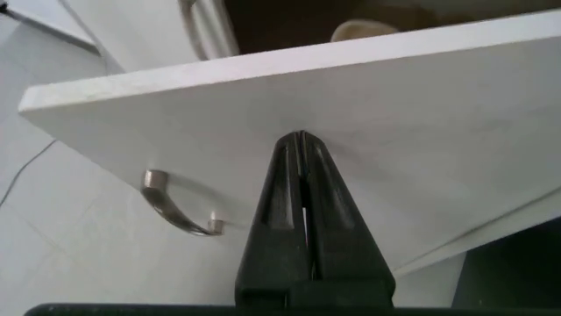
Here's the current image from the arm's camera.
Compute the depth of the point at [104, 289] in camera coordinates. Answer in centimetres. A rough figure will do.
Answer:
About 90 centimetres.
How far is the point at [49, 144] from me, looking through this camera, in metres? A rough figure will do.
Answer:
About 1.23 metres.
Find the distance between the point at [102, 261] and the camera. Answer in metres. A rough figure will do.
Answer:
About 0.94 metres.
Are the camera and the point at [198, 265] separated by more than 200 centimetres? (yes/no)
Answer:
No.
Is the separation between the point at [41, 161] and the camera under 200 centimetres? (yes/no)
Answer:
Yes.
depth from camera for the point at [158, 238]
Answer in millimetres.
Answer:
About 930 millimetres.
